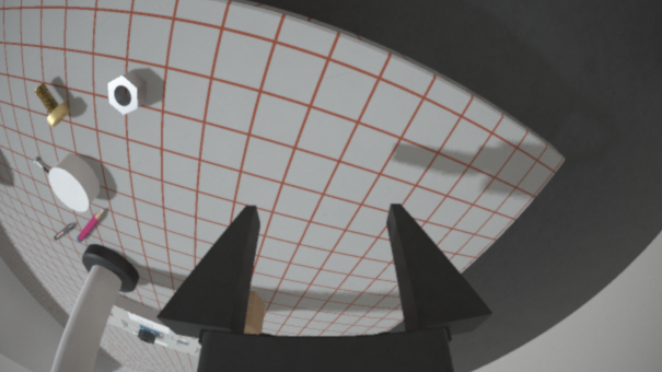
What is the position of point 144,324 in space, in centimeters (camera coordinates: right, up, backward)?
(-32.9, -24.7, -37.8)

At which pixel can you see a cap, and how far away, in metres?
[74,183], 0.179 metres

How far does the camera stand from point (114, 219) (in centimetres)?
24.0

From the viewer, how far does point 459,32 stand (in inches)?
26.60

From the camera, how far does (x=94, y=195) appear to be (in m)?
0.204

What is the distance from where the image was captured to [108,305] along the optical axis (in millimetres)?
251

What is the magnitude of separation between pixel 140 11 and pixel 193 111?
80 millimetres

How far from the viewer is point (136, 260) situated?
0.288 m

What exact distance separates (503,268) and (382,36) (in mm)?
1563

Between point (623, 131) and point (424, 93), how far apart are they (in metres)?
1.617

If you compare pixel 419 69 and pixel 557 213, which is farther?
pixel 557 213

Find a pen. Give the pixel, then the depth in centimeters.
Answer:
[62, 231], 24.6 centimeters

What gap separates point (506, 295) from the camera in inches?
70.07

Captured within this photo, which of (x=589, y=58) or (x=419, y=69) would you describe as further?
(x=589, y=58)

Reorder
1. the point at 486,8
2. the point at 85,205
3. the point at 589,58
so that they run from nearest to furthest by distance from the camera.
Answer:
the point at 85,205
the point at 486,8
the point at 589,58

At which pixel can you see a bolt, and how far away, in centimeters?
(51,105), 13.8 centimeters

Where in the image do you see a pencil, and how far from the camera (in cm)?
(90,225), 23.4 cm

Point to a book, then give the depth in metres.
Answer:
[147,321], 0.365 metres

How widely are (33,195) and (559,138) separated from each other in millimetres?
1535

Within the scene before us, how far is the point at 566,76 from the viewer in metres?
0.728

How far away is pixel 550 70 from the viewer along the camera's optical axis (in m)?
0.723

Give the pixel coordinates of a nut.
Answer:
(120, 94)

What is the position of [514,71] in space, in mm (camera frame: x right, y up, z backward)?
(615, 379, -741)
